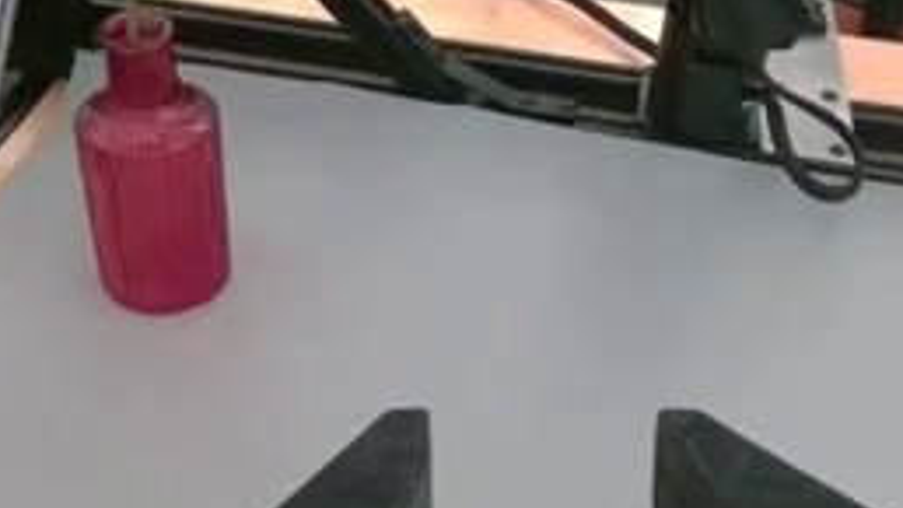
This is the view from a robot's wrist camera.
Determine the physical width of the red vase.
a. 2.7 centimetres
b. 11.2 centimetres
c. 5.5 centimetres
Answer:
c
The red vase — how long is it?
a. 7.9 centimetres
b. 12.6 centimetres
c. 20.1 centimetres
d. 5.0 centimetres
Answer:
b
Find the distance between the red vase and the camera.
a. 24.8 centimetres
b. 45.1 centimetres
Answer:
b
